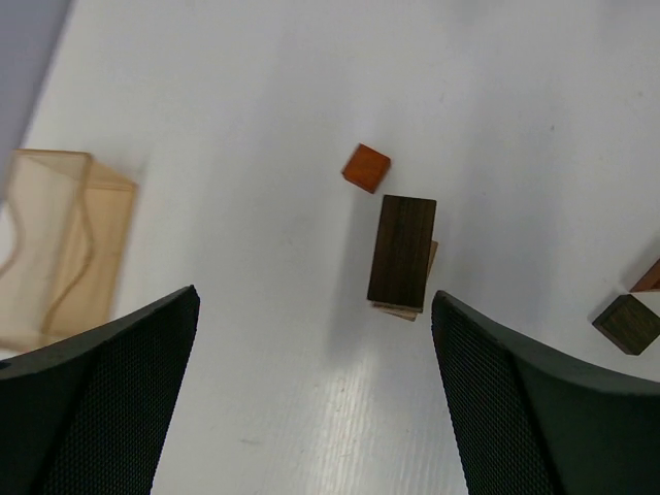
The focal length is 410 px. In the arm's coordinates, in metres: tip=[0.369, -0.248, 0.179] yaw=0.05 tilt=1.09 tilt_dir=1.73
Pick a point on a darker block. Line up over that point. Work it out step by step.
Darker block: pixel (629, 324)
Spot straight below the gripper: (368, 316)
Error right in the image ≈ 0.177 m
Error up in the image ≈ -0.006 m
Image right, in the arm's axes = (cos(yaw), sin(yaw)) = (cos(0.05), sin(0.05)) = (0.999, 0.050)
Image up, in the arm's axes = (-sin(yaw), cos(yaw)) = (-0.050, 0.999)
Move = error right × image right + error up × image up = 0.177 × (0.999, 0.050) + (-0.006) × (-0.050, 0.999) = (0.177, 0.003) m
Target = tip + move = (0.369, -0.248) + (0.177, 0.003) = (0.546, -0.245) m
Length of the move = √(0.177² + 0.003²) = 0.177 m
Lined up before the move (within 0.02 m)? 0.177 ≥ 0.02, so no
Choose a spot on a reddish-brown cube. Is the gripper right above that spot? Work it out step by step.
Reddish-brown cube: pixel (365, 170)
Spot straight below the gripper: (368, 316)
Error right in the image ≈ 0.000 m
Error up in the image ≈ 0.114 m
Image right, in the arm's axes = (cos(yaw), sin(yaw)) = (cos(0.05), sin(0.05)) = (0.999, 0.050)
Image up, in the arm's axes = (-sin(yaw), cos(yaw)) = (-0.050, 0.999)
Move = error right × image right + error up × image up = 0.000 × (0.999, 0.050) + 0.114 × (-0.050, 0.999) = (-0.006, 0.114) m
Target = tip + move = (0.369, -0.248) + (-0.006, 0.114) = (0.363, -0.134) m
Length of the move = √((-0.006)² + 0.114²) = 0.114 m
Lined up (within 0.02 m)? 0.114 ≥ 0.02, so no
